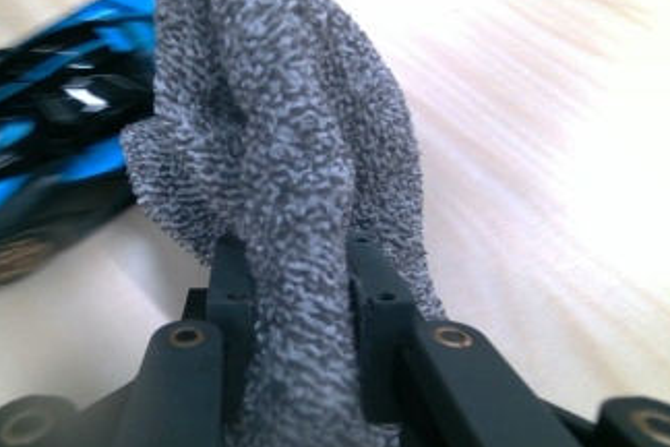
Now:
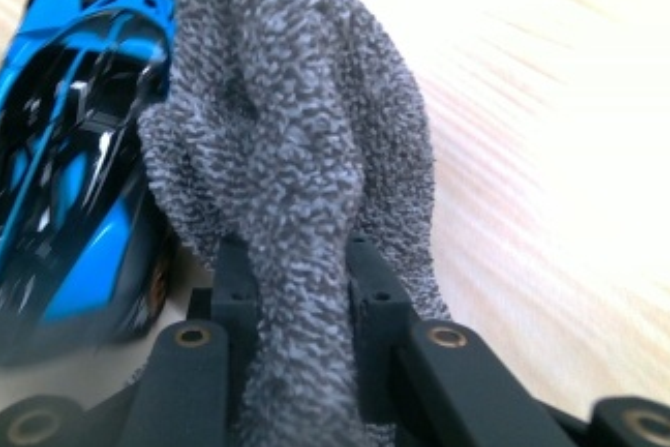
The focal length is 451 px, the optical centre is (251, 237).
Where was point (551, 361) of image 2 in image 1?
[635, 373]
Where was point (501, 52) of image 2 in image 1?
[575, 75]
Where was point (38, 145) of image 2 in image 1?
moved
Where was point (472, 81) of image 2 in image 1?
[549, 102]
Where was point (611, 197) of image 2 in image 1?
out of view
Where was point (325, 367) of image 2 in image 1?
moved
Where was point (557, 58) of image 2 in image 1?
[629, 83]
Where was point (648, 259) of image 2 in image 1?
out of view
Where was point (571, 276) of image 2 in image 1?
[651, 294]
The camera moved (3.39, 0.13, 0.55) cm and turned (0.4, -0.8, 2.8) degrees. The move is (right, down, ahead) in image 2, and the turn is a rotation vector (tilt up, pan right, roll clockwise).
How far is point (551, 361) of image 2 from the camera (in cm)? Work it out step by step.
In image 1: (635, 373)
Lens distortion: small
With the camera's turn undone = (635, 373) rotated by (-0.4, 0.8, -2.8) degrees = (653, 359)
Disparity in x = 653 - 551 = 102 px
Pixels from centre = 653 - 251 = 402 px
Depth = (focal length · move right - pixels from centre · move ahead) / disparity = (451 · 3.39 - 402 · 0.55) / 102 = (1528.89 - 221.1) / 102 = 1307.79 / 102 = 12.8 cm
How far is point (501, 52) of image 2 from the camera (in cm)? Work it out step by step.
In image 1: (575, 75)
Lens distortion: small
With the camera's turn undone = (575, 75) rotated by (-0.4, 0.8, -2.8) degrees = (575, 61)
Disparity in x = 575 - 501 = 74 px
Pixels from centre = 575 - 251 = 324 px
Depth = (focal length · move right - pixels from centre · move ahead) / disparity = (451 · 3.39 - 324 · 0.55) / 74 = (1528.89 - 178.2) / 74 = 1350.69 / 74 = 18.3 cm
